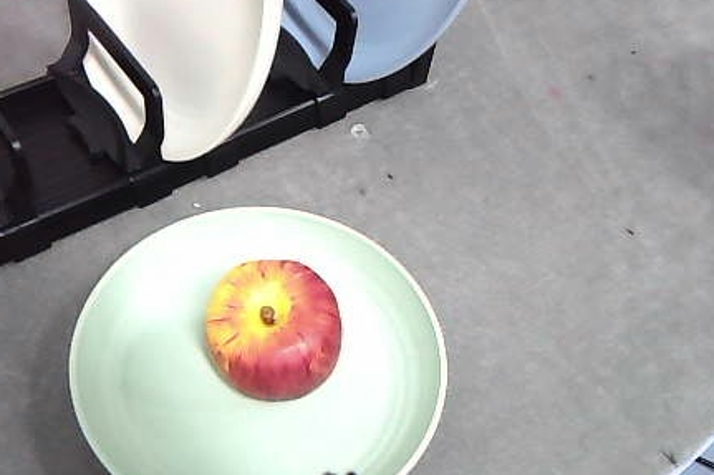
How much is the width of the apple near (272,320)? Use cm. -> 6.8
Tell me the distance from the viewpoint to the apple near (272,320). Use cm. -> 37.0
